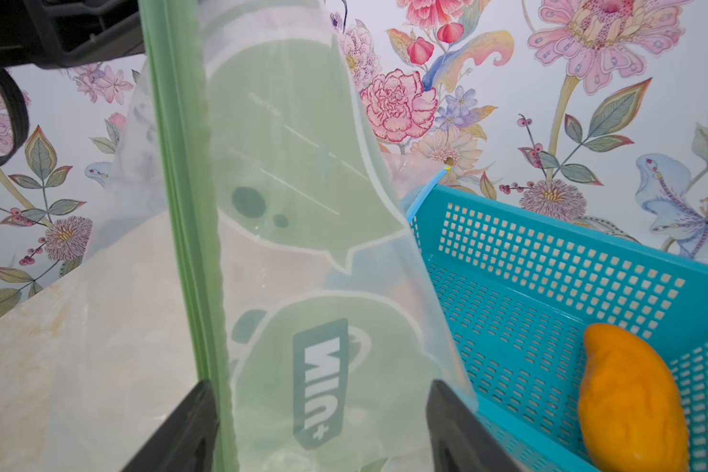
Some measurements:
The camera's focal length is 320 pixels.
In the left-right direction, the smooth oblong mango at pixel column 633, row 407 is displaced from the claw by 25.7 centimeters right.
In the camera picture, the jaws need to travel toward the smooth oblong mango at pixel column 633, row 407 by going down.
